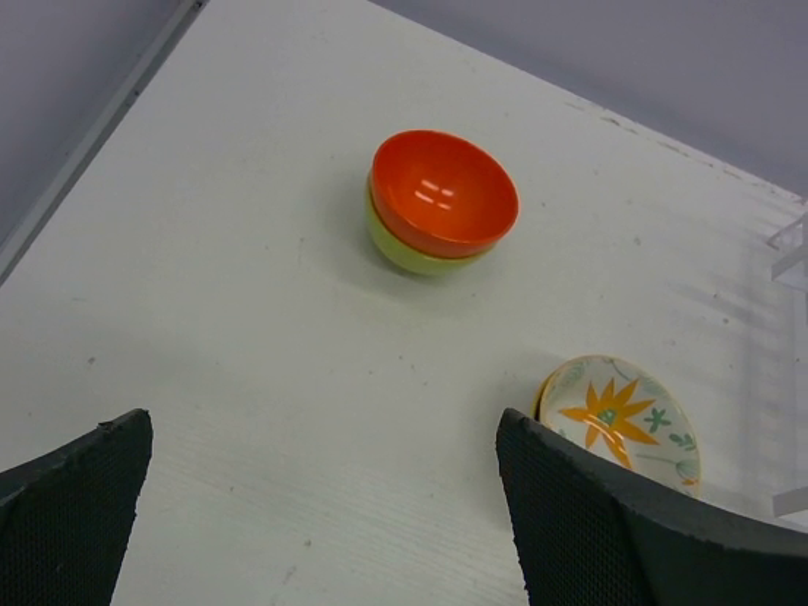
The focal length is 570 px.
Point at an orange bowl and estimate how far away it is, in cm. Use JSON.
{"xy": [445, 196], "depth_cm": 45.2}
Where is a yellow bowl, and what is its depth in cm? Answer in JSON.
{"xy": [406, 256], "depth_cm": 42.0}
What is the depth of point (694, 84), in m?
0.578
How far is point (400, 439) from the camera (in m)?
0.412
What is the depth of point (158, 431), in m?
0.379
